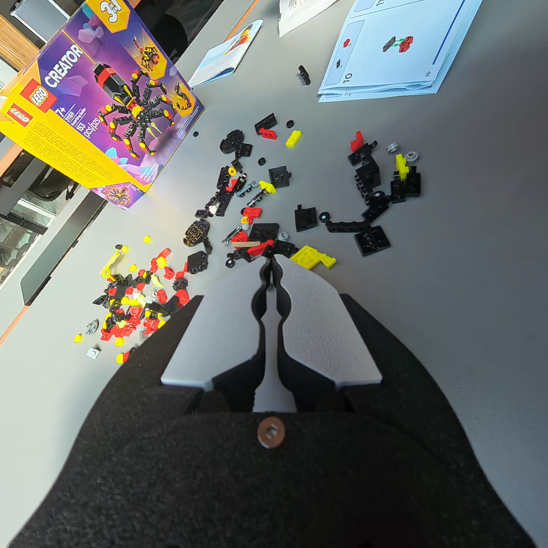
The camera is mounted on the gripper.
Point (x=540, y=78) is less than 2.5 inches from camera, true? No
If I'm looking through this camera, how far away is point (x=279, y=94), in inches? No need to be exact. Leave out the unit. 10
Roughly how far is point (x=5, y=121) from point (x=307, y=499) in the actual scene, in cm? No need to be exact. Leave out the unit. 38
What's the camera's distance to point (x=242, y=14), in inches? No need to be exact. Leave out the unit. 17
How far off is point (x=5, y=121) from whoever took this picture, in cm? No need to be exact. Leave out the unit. 23
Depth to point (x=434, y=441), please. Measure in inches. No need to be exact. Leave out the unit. 2
